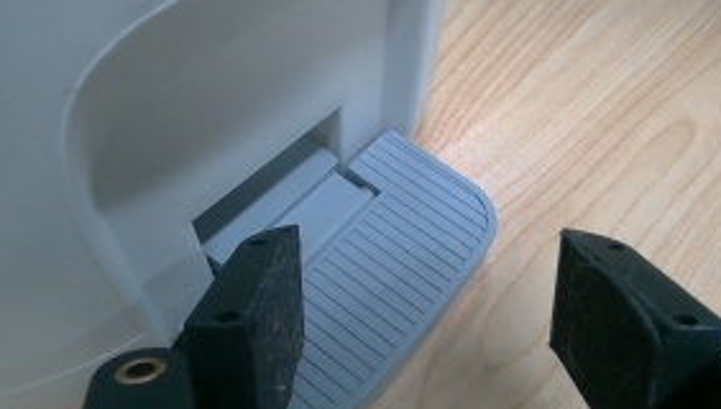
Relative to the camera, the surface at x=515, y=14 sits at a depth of 8 in.
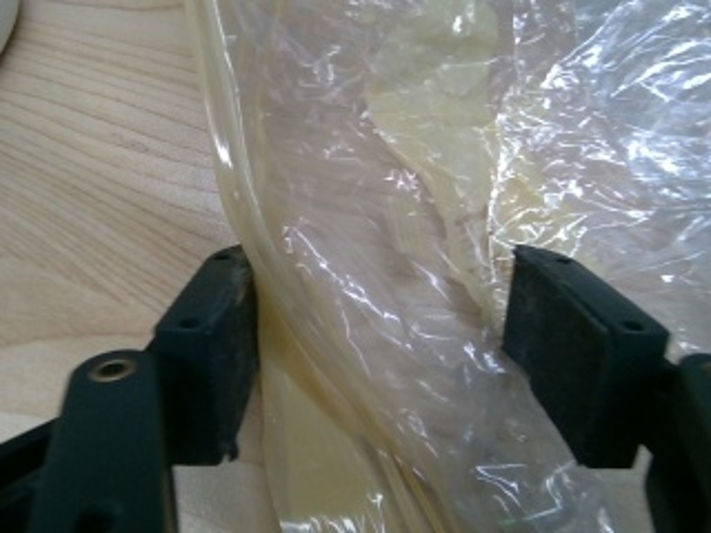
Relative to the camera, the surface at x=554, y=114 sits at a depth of 5 in.
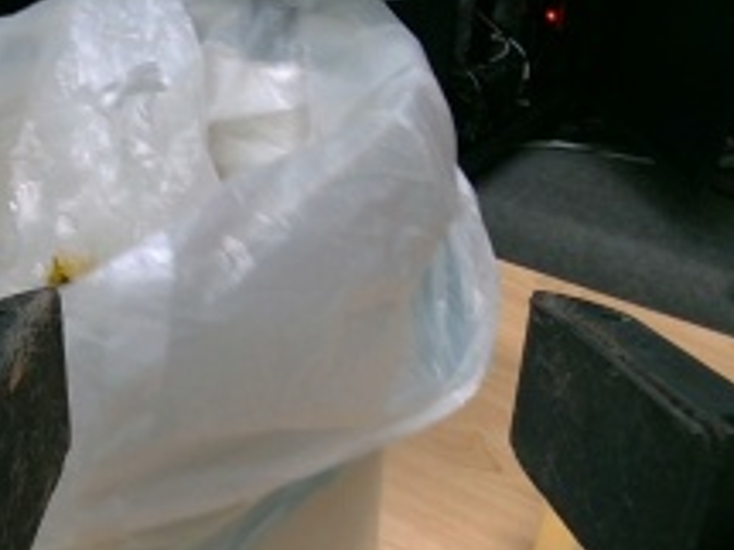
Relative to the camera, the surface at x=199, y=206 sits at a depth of 6 in.
